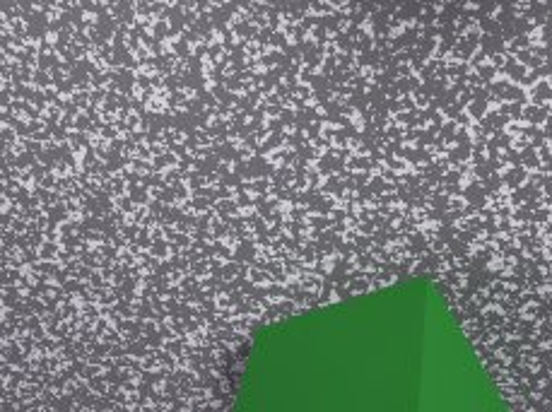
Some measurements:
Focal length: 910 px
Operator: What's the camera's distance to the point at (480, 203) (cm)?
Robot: 12.9
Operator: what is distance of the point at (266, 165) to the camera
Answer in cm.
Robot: 13.2
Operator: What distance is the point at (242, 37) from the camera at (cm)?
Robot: 12.1
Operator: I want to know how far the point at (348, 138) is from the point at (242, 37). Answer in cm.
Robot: 2.1
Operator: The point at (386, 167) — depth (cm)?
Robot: 12.9
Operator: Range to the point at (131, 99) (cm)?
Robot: 13.0
